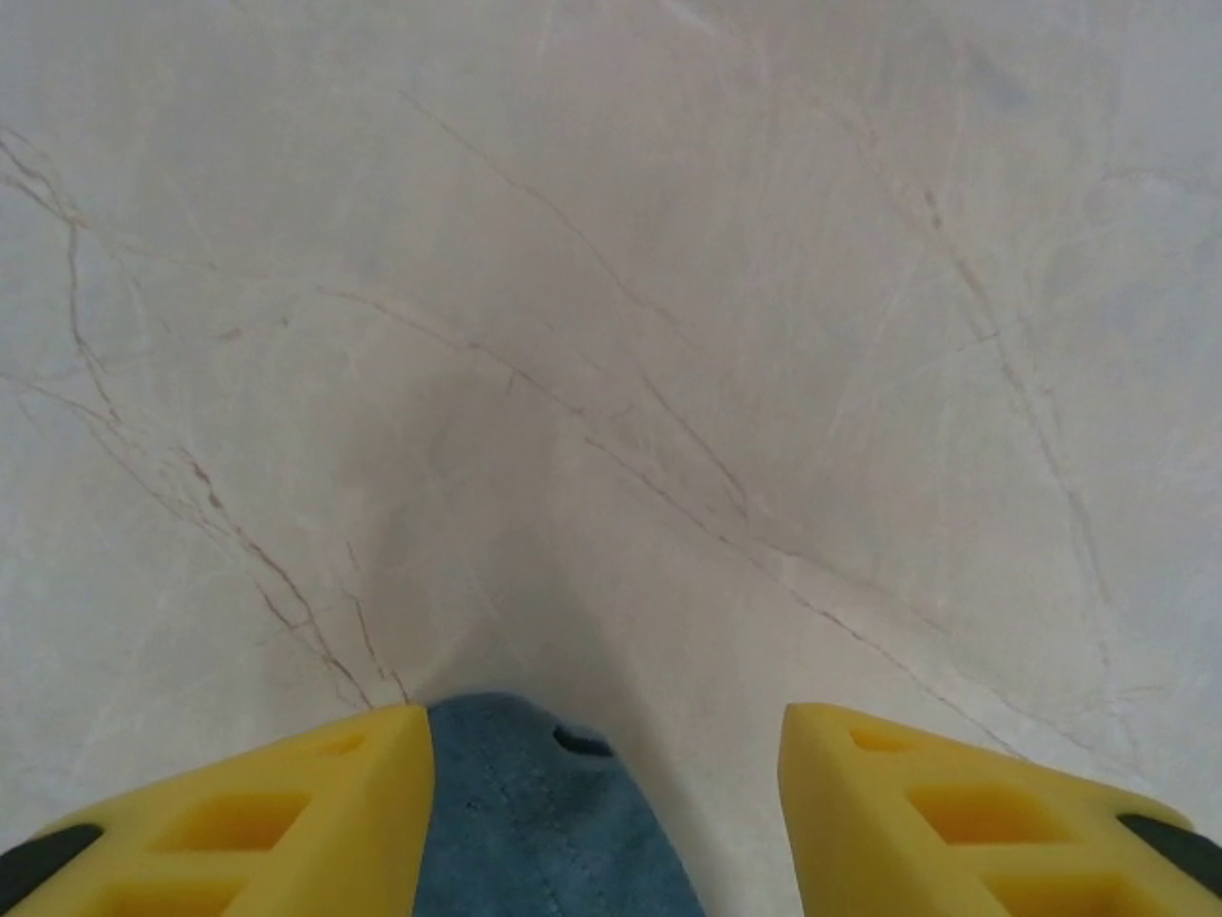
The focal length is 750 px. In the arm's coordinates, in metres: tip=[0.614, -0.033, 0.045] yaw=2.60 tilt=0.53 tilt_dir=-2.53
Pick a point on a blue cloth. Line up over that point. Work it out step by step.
Blue cloth: at (541, 830)
Going straight down, the gripper lands at: (579, 707)
Offset right in the picture ≈ -0.006 m
Offset up in the picture ≈ -0.017 m
Picture right, in the arm's axes = (cos(yaw), sin(yaw)) = (cos(2.60), sin(2.60)) = (-0.857, 0.516)
Picture up, in the arm's axes = (-sin(yaw), cos(yaw)) = (-0.516, -0.857)
Move = offset right * picture right + offset up * picture up = -0.006 * (-0.857, 0.516) + (-0.017) * (-0.516, -0.857) = (0.014, 0.011) m
Target = tip + move = (0.614, -0.033) + (0.014, 0.011) = (0.628, -0.022) m
Distance to move = sqrt(0.014^2 + 0.011^2) = 0.018 m
Lined up before moving (within 0.02 m)? 0.018 < 0.02, so yes
